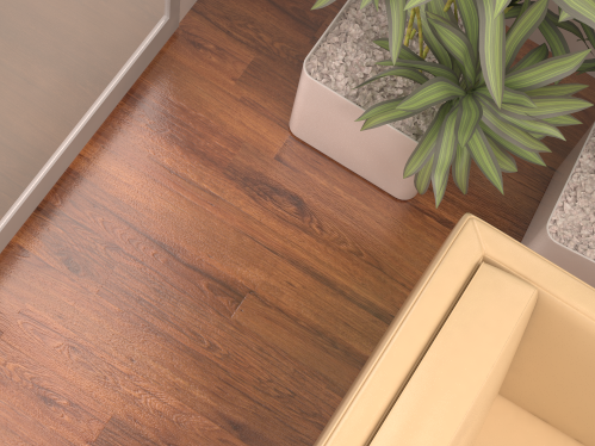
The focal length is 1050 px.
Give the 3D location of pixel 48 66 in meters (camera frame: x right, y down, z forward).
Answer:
(-0.58, -0.36, 2.51)

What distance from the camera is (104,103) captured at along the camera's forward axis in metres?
2.95

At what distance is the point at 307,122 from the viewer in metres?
3.01

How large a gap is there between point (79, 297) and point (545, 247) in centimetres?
124

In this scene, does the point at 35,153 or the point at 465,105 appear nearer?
the point at 465,105

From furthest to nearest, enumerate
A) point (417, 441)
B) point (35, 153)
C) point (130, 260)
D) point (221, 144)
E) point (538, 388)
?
point (221, 144)
point (130, 260)
point (35, 153)
point (538, 388)
point (417, 441)

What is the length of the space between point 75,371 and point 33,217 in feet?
1.51

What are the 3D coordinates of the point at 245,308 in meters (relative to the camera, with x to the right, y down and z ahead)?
(-0.14, 0.23, 2.87)

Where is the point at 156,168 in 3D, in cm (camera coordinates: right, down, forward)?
(-40, -15, 301)

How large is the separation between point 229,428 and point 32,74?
1.01 m

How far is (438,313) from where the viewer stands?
6.79 ft

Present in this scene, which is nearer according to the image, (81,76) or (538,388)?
(538,388)

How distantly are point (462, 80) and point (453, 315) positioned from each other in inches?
33.7

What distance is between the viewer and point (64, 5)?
242 centimetres

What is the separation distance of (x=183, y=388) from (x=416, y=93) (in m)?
0.96

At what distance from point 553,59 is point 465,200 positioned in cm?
80

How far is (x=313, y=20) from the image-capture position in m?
3.29

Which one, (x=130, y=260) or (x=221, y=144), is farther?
(x=221, y=144)

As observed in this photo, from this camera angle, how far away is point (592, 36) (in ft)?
8.75

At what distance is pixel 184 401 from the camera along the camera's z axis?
2.74 metres

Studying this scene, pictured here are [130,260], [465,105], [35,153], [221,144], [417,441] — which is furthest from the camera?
[221,144]

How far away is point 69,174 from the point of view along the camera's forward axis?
9.75 ft

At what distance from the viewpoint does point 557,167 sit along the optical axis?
3186 mm
